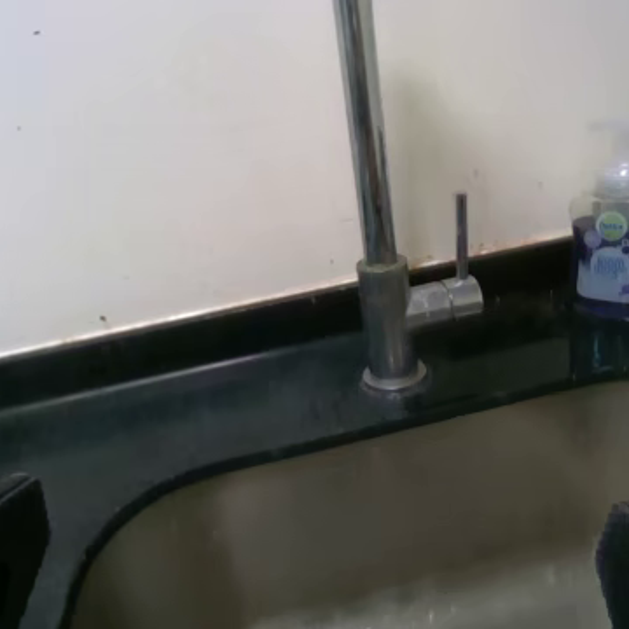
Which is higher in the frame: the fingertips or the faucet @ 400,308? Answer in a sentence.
In the frame, the faucet @ 400,308 appears higher than the fingertips.
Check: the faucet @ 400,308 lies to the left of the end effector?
no
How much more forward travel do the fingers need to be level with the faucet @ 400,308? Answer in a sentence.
The gripper's remaining advance to be level with the faucet @ 400,308 is 12.2 in.
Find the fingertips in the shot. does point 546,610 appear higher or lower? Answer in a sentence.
In the shot, point 546,610 appears lower than the fingertips.
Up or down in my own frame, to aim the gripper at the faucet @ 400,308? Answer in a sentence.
In gripper coordinates, pointing straight at the faucet @ 400,308 requires the gripper to move down.
